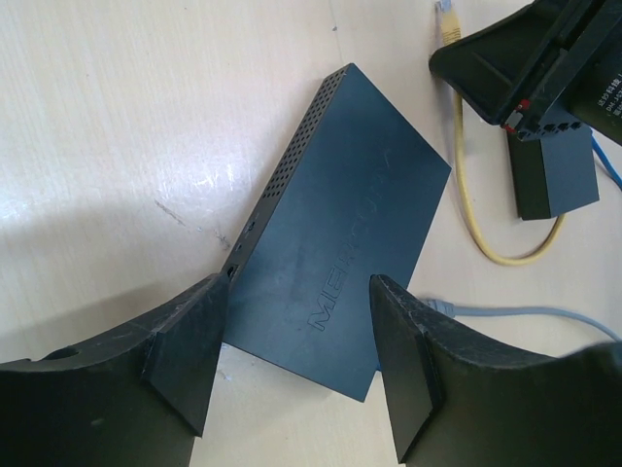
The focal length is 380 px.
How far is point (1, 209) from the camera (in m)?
0.139
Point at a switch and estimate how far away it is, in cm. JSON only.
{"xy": [340, 253], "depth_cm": 19.7}
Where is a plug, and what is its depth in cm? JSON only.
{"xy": [447, 17], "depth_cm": 28.3}
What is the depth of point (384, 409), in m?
0.247
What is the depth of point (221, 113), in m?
0.185
